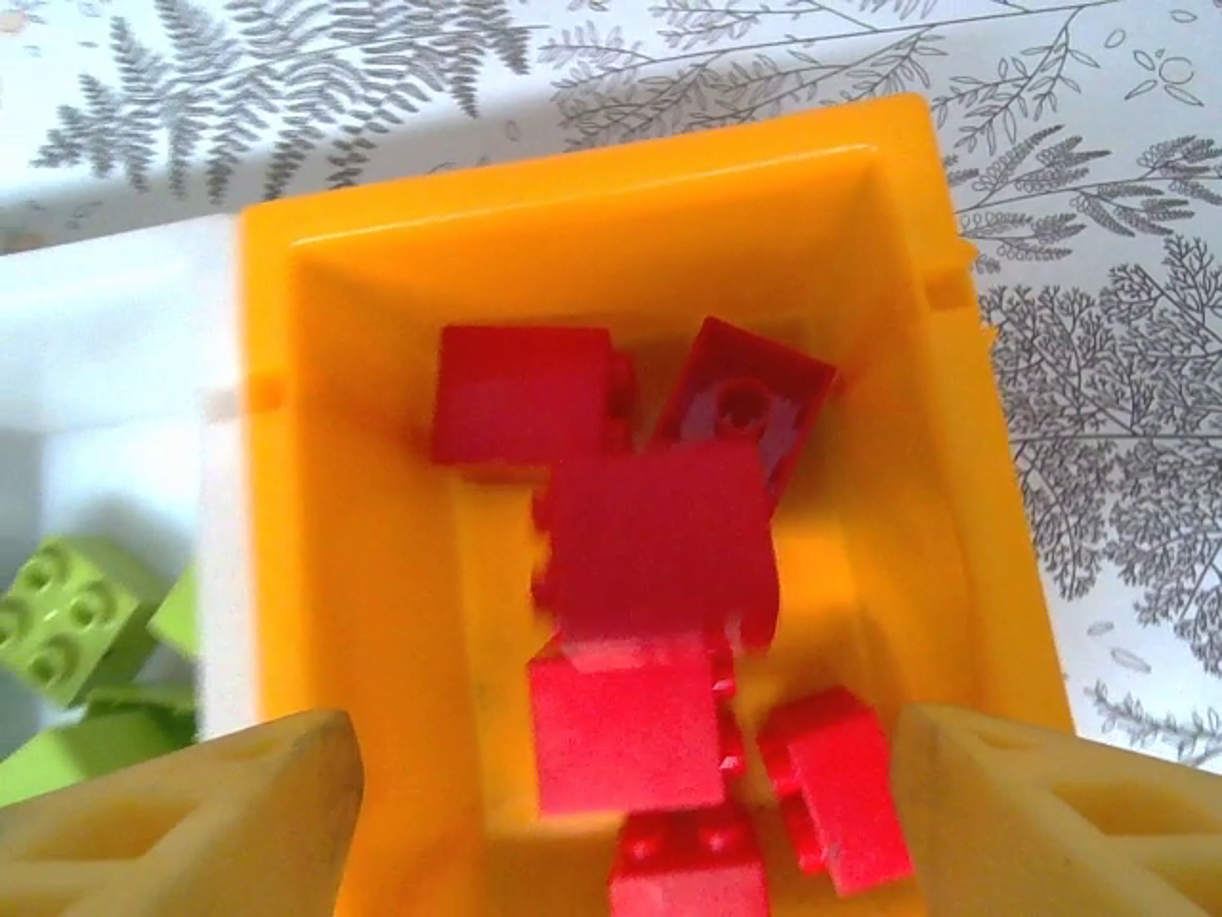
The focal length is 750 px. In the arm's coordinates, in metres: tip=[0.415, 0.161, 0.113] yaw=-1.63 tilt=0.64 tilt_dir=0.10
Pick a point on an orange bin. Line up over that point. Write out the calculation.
Orange bin: at (804, 228)
Spot straight below the gripper: (657, 689)
Gap right in the picture ≈ 0.032 m
Gap up in the picture ≈ 0.085 m
Picture right, in the arm's axes = (cos(yaw), sin(yaw)) = (cos(-1.63), sin(-1.63)) = (-0.059, -0.998)
Picture up, in the arm's axes = (-sin(yaw), cos(yaw)) = (0.998, -0.059)
Move = gap right * picture right + gap up * picture up = 0.032 * (-0.059, -0.998) + 0.085 * (0.998, -0.059) = (0.083, -0.037) m
Target = tip + move = (0.415, 0.161) + (0.083, -0.037) = (0.498, 0.124) m
Length of the move = sqrt(0.083^2 + (-0.037)^2) = 0.091 m
Lined up before moving (within 0.02 m)? 0.091 >= 0.02, so no
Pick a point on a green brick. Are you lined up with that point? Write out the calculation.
Green brick: at (79, 606)
Spot straight below the gripper: (657, 689)
Gap right in the picture ≈ -0.142 m
Gap up in the picture ≈ 0.019 m
Picture right, in the arm's axes = (cos(yaw), sin(yaw)) = (cos(-1.63), sin(-1.63)) = (-0.059, -0.998)
Picture up, in the arm's axes = (-sin(yaw), cos(yaw)) = (0.998, -0.059)
Move = gap right * picture right + gap up * picture up = -0.142 * (-0.059, -0.998) + 0.019 * (0.998, -0.059) = (0.027, 0.141) m
Target = tip + move = (0.415, 0.161) + (0.027, 0.141) = (0.442, 0.302) m
Length of the move = sqrt(0.027^2 + 0.141^2) = 0.144 m
Lined up (within 0.02 m)? 0.144 >= 0.02, so no
